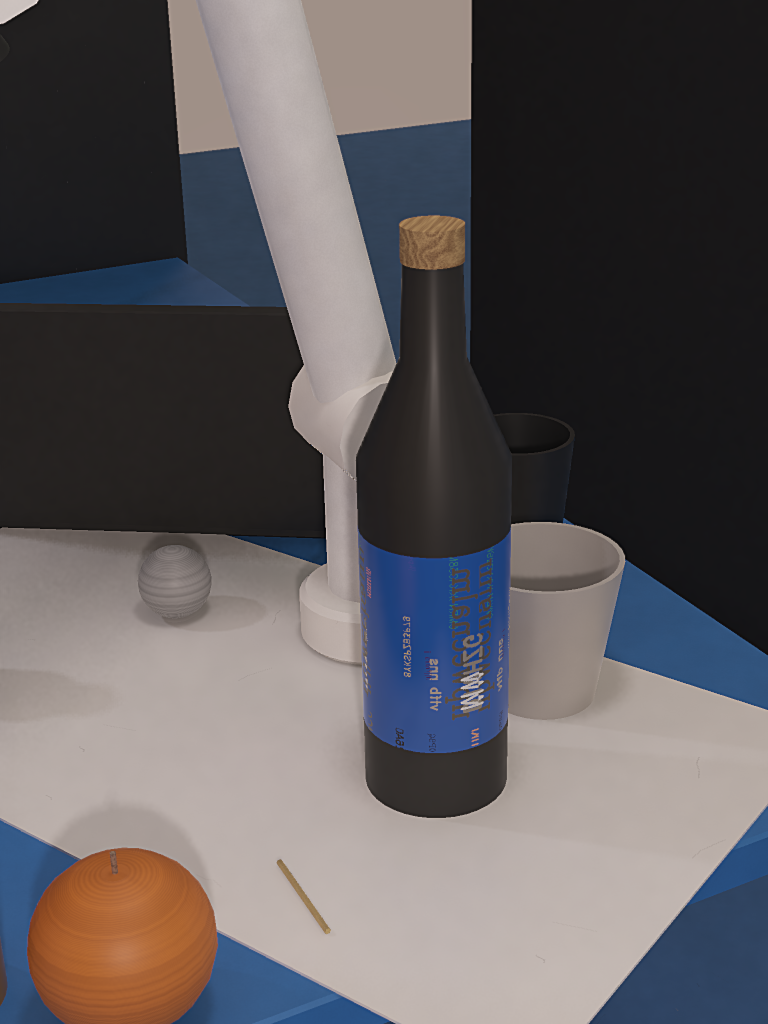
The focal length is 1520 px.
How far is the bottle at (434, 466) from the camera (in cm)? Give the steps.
Physical size ≈ 30.5 cm
Endpoints: (434, 216), (434, 817)
Apparent size = 817 - 216 = 601 px
Distance from the camera = focal length · physical size / apparent size = 1520 · 30.5 / 601 = 77.1 cm
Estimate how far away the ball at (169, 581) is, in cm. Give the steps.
Physical size ≈ 4.6 cm
Endpoints: (138, 581), (211, 581)
Apparent size = 211 - 138 = 73 px
Distance from the camera = focal length · physical size / apparent size = 1520 · 4.6 / 73 = 95.8 cm
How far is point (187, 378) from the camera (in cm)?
98.2
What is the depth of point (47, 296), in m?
1.641
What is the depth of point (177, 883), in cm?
63.7
